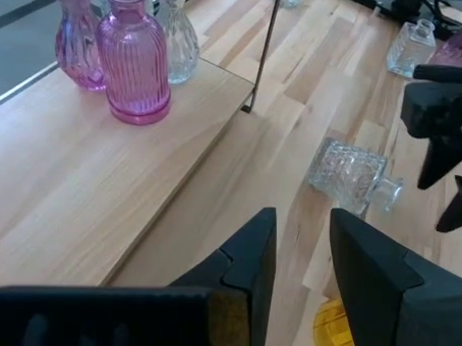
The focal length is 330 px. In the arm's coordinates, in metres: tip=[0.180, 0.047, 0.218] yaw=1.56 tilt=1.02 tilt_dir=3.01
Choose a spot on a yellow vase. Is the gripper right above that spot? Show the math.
Yellow vase: pixel (327, 324)
Going straight down, the gripper lands at: (236, 345)
Error right in the image ≈ 0.084 m
Error up in the image ≈ 0.020 m
Image right, in the arm's axes = (cos(yaw), sin(yaw)) = (cos(1.56), sin(1.56)) = (0.011, 1.000)
Image up, in the arm's axes = (-sin(yaw), cos(yaw)) = (-1.000, 0.011)
Move = error right × image right + error up × image up = 0.084 × (0.011, 1.000) + 0.020 × (-1.000, 0.011) = (-0.019, 0.084) m
Goal = tip + move = (0.180, 0.047) + (-0.019, 0.084) = (0.161, 0.131) m
Distance to move = √((-0.019)² + 0.084²) = 0.086 m
Lined up (within 0.02 m)? 0.086 ≥ 0.02, so no
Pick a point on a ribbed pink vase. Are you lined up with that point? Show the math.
Ribbed pink vase: pixel (129, 35)
Going straight down, the gripper lands at: (236, 345)
Error right in the image ≈ -0.124 m
Error up in the image ≈ 0.210 m
Image right, in the arm's axes = (cos(yaw), sin(yaw)) = (cos(1.56), sin(1.56)) = (0.011, 1.000)
Image up, in the arm's axes = (-sin(yaw), cos(yaw)) = (-1.000, 0.011)
Move = error right × image right + error up × image up = -0.124 × (0.011, 1.000) + 0.210 × (-1.000, 0.011) = (-0.211, -0.122) m
Goal = tip + move = (0.180, 0.047) + (-0.211, -0.122) = (-0.031, -0.075) m
Distance to move = √((-0.211)² + (-0.122)²) = 0.244 m
Lined up (within 0.02 m)? 0.244 ≥ 0.02, so no
